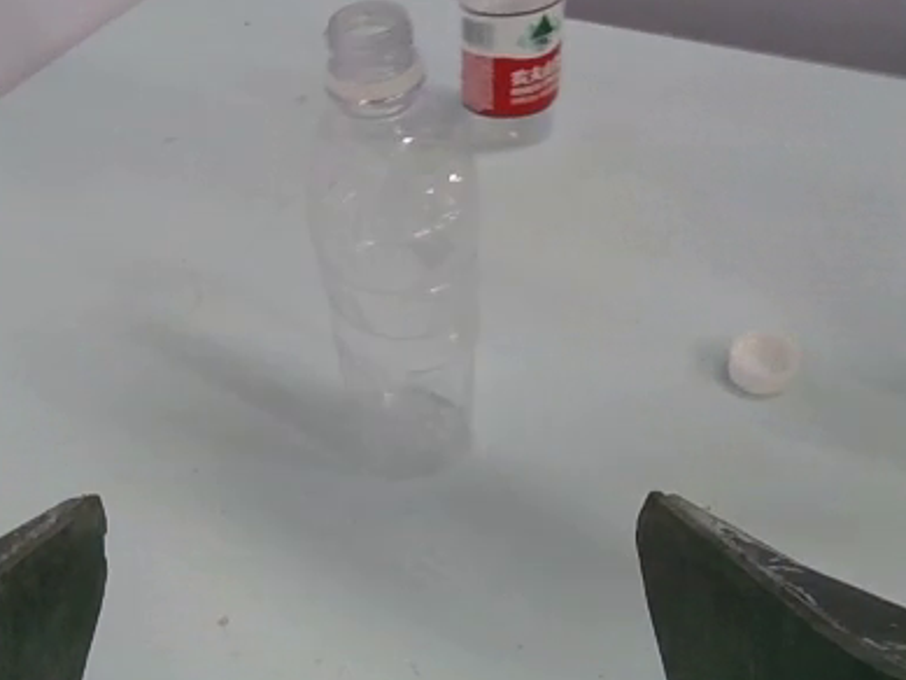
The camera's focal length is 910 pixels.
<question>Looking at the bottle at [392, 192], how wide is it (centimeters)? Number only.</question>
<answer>5.9</answer>
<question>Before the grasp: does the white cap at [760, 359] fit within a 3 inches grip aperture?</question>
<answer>yes</answer>
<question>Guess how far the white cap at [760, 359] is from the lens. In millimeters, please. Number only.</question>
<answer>437</answer>
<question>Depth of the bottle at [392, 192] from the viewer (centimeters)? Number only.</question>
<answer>30.8</answer>
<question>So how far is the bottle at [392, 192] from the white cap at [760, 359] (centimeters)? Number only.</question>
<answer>22.6</answer>
